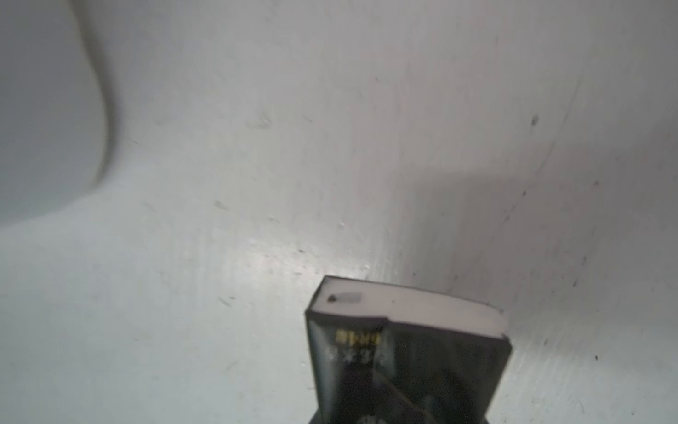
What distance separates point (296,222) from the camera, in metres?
0.119m
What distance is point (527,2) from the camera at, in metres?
0.087m
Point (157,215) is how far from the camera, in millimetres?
131mm
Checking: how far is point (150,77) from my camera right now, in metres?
0.117m
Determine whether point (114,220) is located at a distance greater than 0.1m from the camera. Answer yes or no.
yes
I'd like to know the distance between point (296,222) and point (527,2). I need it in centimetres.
9.8cm
